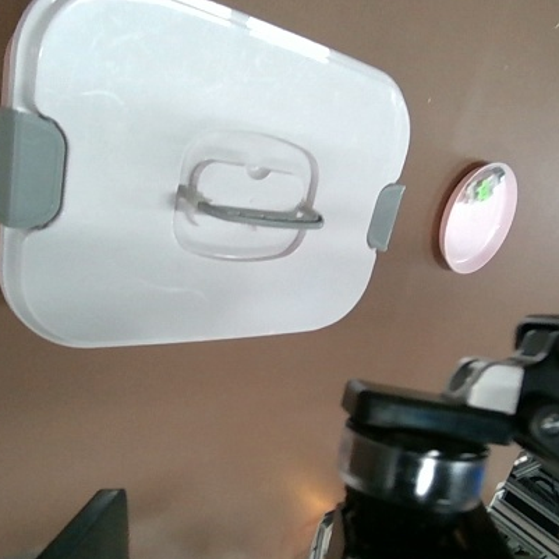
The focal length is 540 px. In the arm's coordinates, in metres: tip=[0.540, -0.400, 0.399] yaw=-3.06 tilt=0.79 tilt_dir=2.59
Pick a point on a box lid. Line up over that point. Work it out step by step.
Box lid: at (207, 186)
Spot straight below the gripper: (286, 520)
Offset right in the image ≈ 0.117 m (measured parallel to the ground, though from here the point appears left of the landing spot)
Offset up in the image ≈ 0.025 m
Image right, in the arm's axes = (cos(yaw), sin(yaw)) = (cos(-3.06), sin(-3.06)) = (-0.997, -0.082)
Image up, in the arm's axes = (-sin(yaw), cos(yaw)) = (0.082, -0.997)
Move = offset right × image right + offset up × image up = 0.117 × (-0.997, -0.082) + 0.025 × (0.082, -0.997) = (-0.115, -0.035) m
New position = tip + move = (0.540, -0.400) + (-0.115, -0.035) = (0.425, -0.435) m
Length of the move = √((-0.115)² + (-0.035)²) = 0.120 m
Already lined up (within 0.02 m)? 0.120 ≥ 0.02, so no
